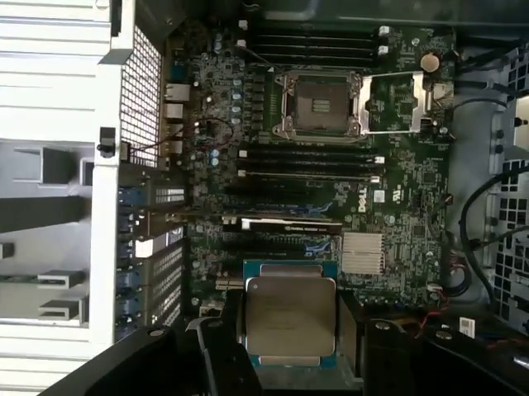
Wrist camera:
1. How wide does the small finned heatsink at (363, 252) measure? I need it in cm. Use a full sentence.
A grasp on the small finned heatsink at (363, 252) requires a jaw opening of about 4.5 centimeters.
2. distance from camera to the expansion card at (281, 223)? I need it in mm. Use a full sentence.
From the lens, the expansion card at (281, 223) is about 290 millimeters away.
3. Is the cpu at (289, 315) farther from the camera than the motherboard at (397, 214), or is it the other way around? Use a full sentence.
Of the cpu at (289, 315) and the motherboard at (397, 214), the one with the larger depth is the motherboard.
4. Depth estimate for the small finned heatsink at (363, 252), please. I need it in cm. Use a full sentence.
The z-distance from the camera to the small finned heatsink at (363, 252) is 35.7 centimeters.
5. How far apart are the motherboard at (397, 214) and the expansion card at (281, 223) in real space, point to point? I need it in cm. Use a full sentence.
Going straight from the motherboard at (397, 214) to the expansion card at (281, 223) covers 14.9 centimeters.
